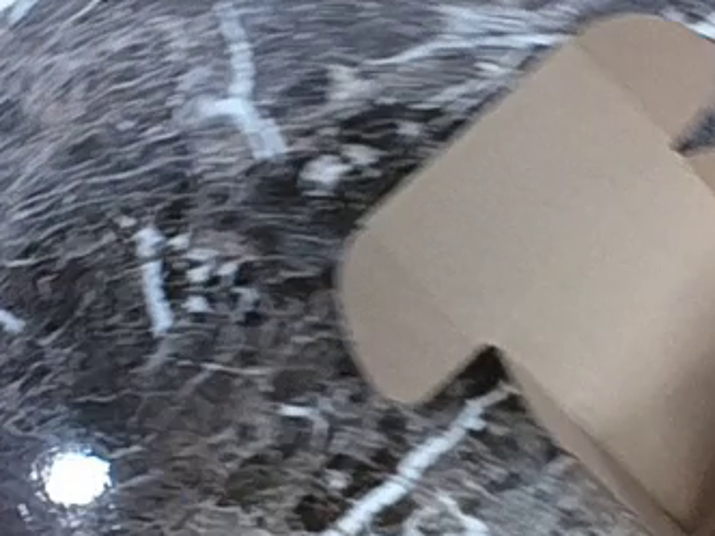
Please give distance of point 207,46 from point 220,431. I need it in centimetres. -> 14.2cm
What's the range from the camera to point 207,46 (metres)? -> 0.271m
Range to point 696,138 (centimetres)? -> 26.0cm
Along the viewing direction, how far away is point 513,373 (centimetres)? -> 24.2cm
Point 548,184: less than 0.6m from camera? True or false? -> true
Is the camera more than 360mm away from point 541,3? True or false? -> false
